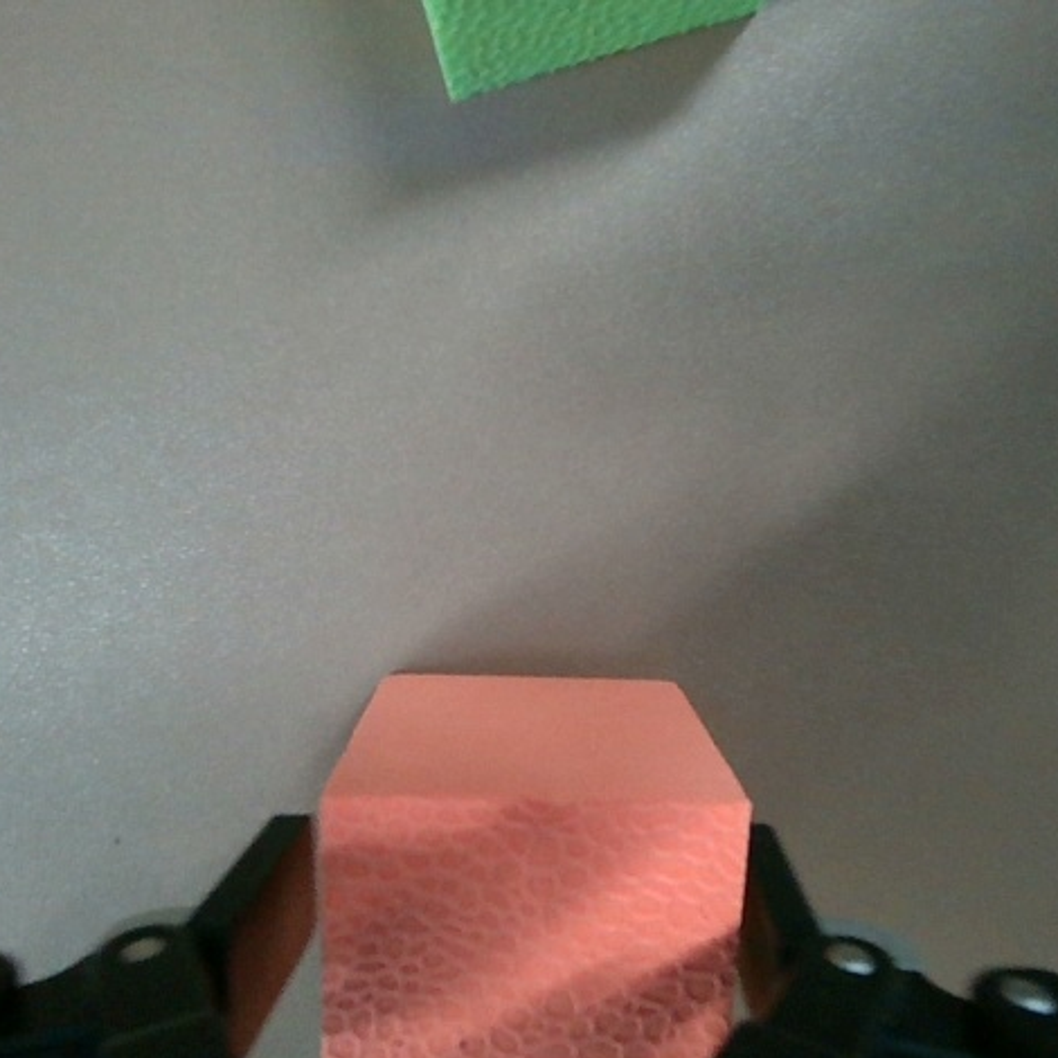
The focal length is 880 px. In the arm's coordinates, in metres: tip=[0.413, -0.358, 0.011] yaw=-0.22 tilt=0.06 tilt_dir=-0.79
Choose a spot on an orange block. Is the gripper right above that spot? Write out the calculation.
Orange block: pixel (525, 879)
Where the gripper would land: (521, 879)
Gap right in the image ~ 0.001 m
Gap up in the image ~ 0.023 m
Image right, in the arm's axes = (cos(yaw), sin(yaw)) = (cos(-0.22), sin(-0.22)) = (0.976, -0.218)
Image up, in the arm's axes = (-sin(yaw), cos(yaw)) = (0.218, 0.976)
Move = gap right * image right + gap up * image up = 0.001 * (0.976, -0.218) + 0.023 * (0.218, 0.976) = (0.006, 0.022) m
New position = tip + move = (0.413, -0.358) + (0.006, 0.022) = (0.419, -0.336) m
Distance to move = sqrt(0.006**2 + 0.022**2) = 0.023 m
Lined up (within 0.02 m)? 0.023 >= 0.02, so no
